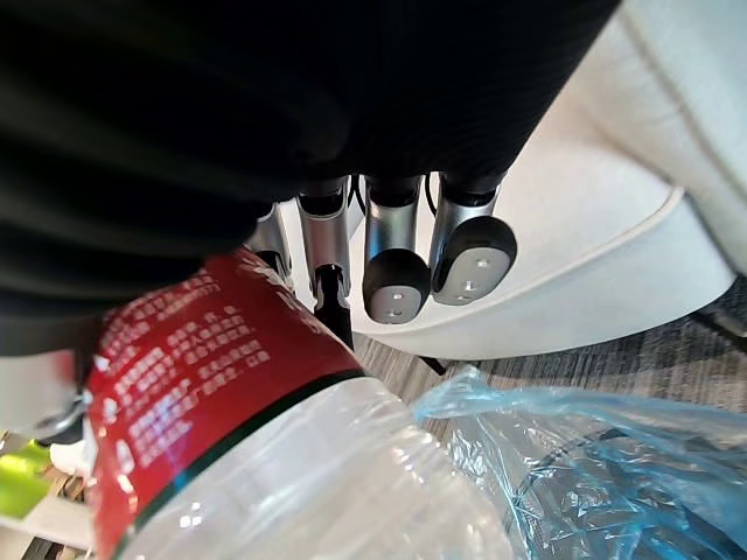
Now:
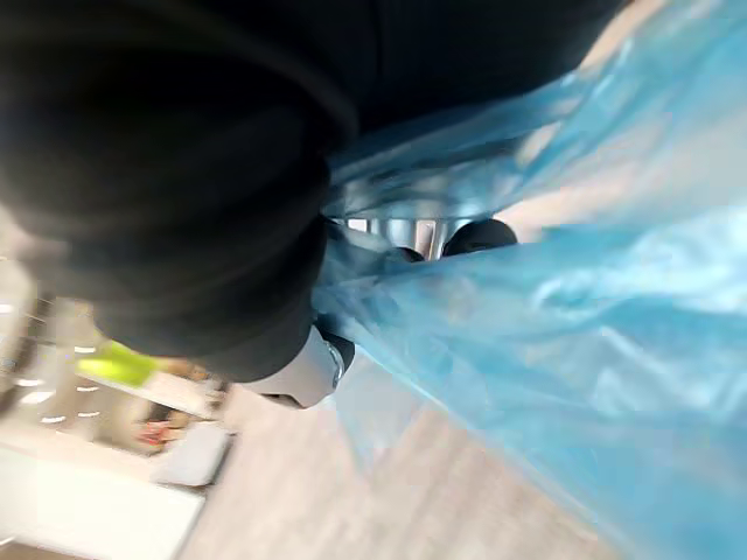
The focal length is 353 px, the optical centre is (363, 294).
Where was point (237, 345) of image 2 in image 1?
on the gripper
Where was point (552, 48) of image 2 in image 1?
on the gripper
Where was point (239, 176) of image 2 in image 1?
on the gripper
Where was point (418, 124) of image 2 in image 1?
moved
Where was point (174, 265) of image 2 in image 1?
on the gripper
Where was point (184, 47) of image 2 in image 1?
on the gripper
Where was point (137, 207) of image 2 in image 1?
on the gripper
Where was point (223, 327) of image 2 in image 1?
on the gripper
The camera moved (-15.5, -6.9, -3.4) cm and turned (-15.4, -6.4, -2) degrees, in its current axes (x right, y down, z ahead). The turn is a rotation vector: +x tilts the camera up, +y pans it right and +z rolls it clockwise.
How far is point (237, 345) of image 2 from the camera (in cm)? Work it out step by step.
Same point in image 1: it moves with the camera, so can't triangulate
Depth ~ 8.1 cm
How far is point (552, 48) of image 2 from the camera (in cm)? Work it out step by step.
Same point in image 1: it moves with the camera, so can't triangulate
Depth ~ 8.0 cm
